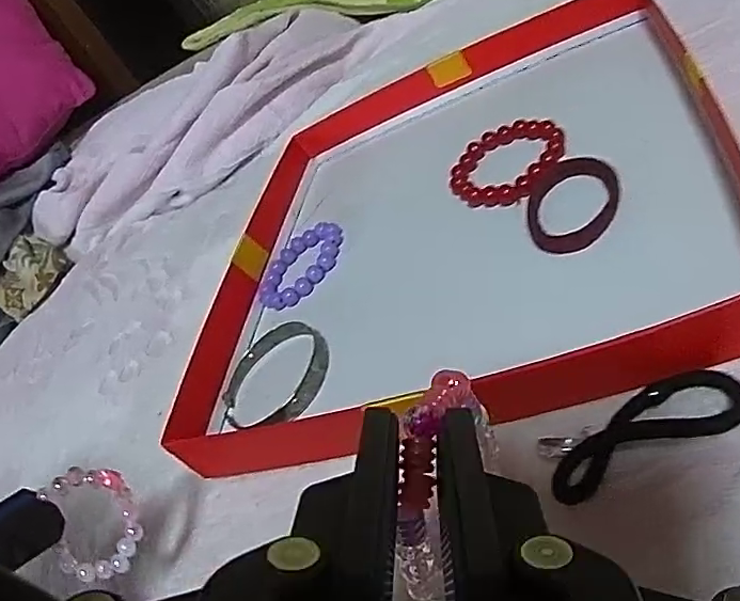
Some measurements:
Q: nearer the camera? the spot at 509,537 or the spot at 477,274
A: The spot at 509,537 is the nearer one.
Q: What distance is there between the spot at 188,409 and the spot at 583,27?
A: Roughly 31.6 centimeters in a straight line.
Q: What's the camera's distance to the spot at 337,405?
A: About 28.1 centimeters from the camera.
Q: Taking 20 centimeters as the threshold, is the spot at 583,27 beyond it from the camera?
A: yes
